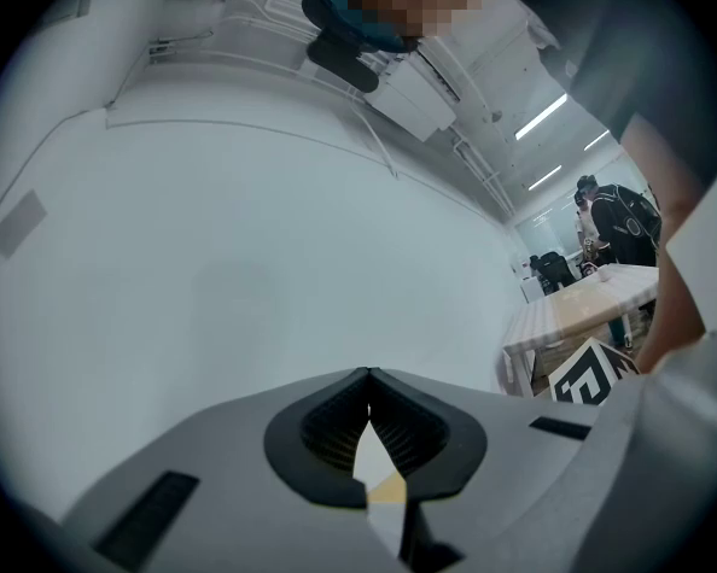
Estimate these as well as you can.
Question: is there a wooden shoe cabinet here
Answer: No

